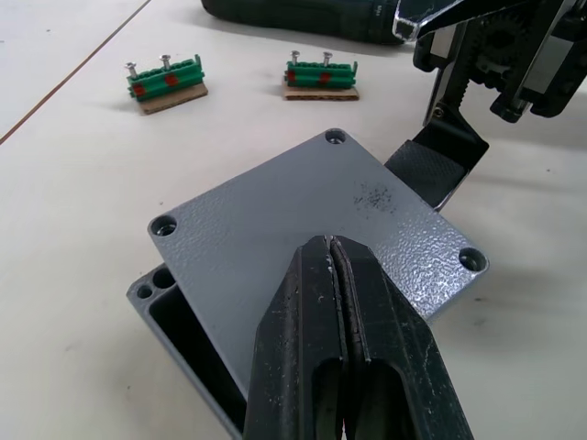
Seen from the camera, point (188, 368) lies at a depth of ten centimetres.
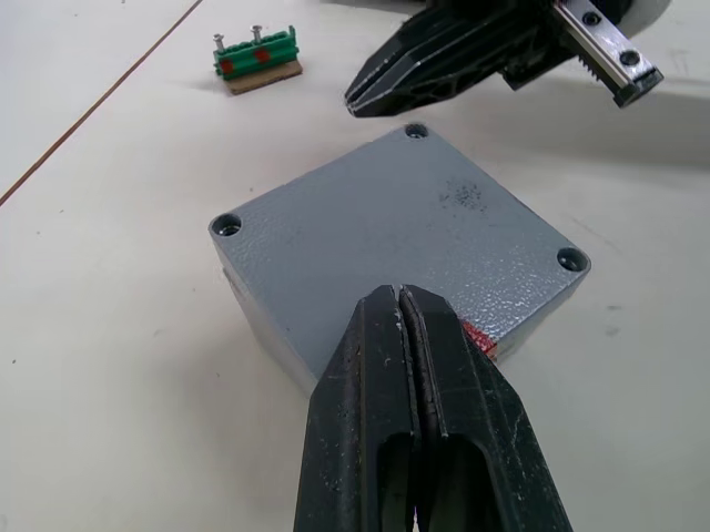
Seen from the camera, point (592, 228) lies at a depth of nineteen centimetres.
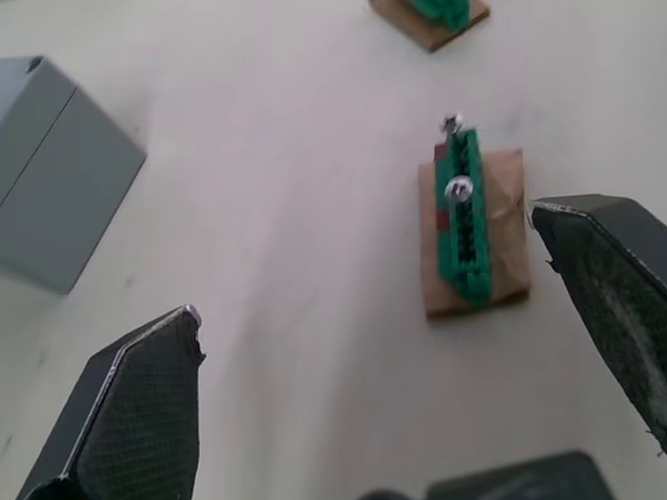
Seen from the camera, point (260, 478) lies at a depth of thirteen centimetres.
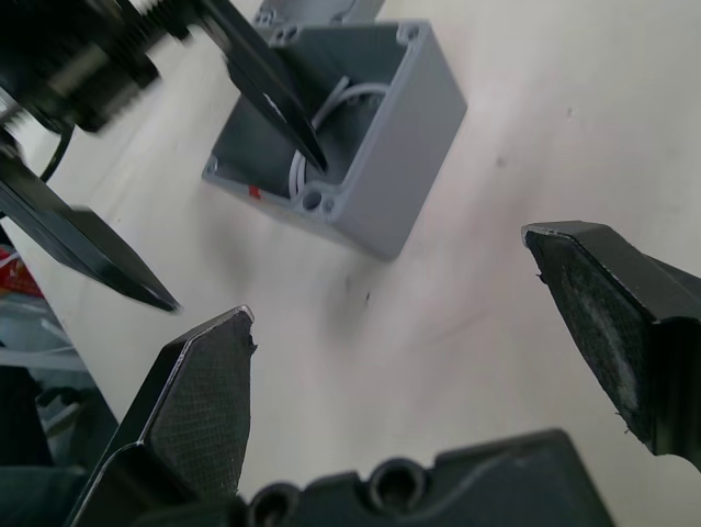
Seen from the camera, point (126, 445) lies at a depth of six centimetres.
